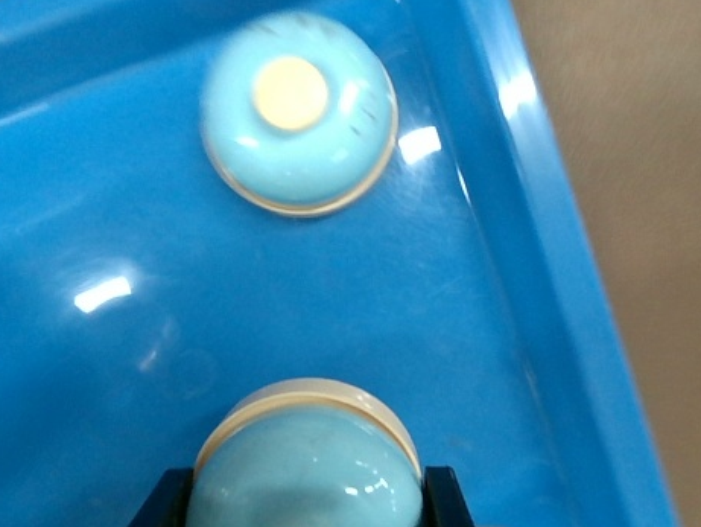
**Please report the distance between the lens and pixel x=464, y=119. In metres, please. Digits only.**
0.199

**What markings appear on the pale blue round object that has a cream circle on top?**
small dark streaks

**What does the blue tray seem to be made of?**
It seems to be made of shiny plastic.

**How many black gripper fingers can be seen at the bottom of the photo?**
There are two black gripper fingers.

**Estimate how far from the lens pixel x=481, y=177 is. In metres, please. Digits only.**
0.201

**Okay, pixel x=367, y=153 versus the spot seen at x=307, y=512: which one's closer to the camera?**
spot seen at x=307, y=512

